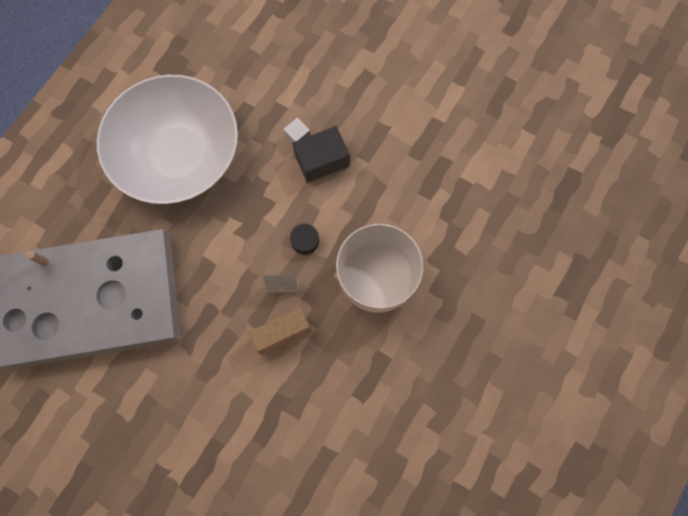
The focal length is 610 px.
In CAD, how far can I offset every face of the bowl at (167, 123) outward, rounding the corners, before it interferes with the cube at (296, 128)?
64 millimeters
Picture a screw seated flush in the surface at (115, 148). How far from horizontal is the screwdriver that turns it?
39 degrees
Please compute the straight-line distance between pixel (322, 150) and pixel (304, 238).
118 millimeters
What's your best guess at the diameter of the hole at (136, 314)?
15 millimeters
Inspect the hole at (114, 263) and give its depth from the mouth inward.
27 millimeters
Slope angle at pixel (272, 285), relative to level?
78 degrees
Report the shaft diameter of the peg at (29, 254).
11 millimeters
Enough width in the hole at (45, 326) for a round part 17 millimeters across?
yes
